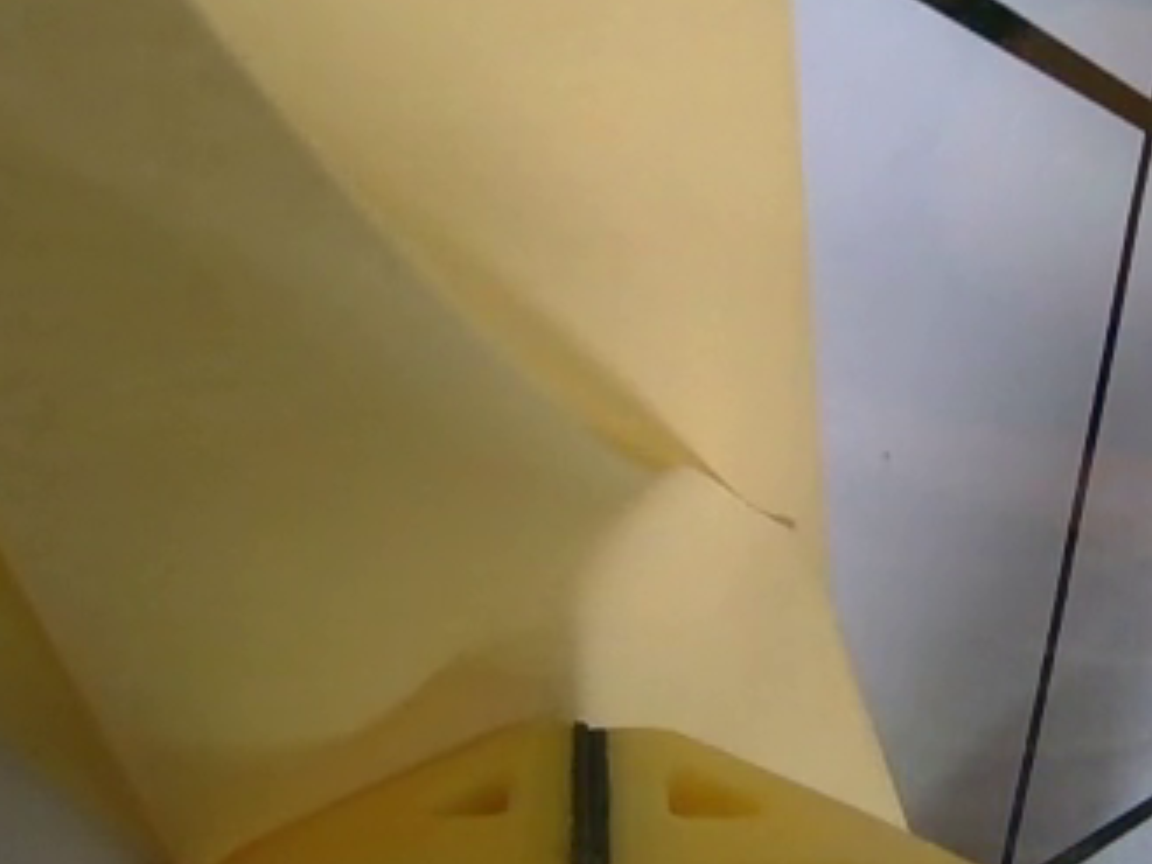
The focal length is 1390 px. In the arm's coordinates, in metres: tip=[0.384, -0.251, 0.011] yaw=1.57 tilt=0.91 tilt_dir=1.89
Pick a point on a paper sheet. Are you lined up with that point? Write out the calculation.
Paper sheet: pixel (334, 250)
Spot straight below the gripper: (548, 775)
Offset right in the image ≈ -0.019 m
Offset up in the image ≈ 0.040 m
Image right, in the arm's axes = (cos(yaw), sin(yaw)) = (cos(1.57), sin(1.57)) = (0.001, 1.000)
Image up, in the arm's axes = (-sin(yaw), cos(yaw)) = (-1.000, 0.001)
Move = offset right × image right + offset up × image up = -0.019 × (0.001, 1.000) + 0.040 × (-1.000, 0.001) = (-0.040, -0.019) m
Goal = tip + move = (0.384, -0.251) + (-0.040, -0.019) = (0.344, -0.270) m
Distance to move = √((-0.040)² + (-0.019)²) = 0.044 m
Lined up (within 0.02 m)? 0.044 ≥ 0.02, so no
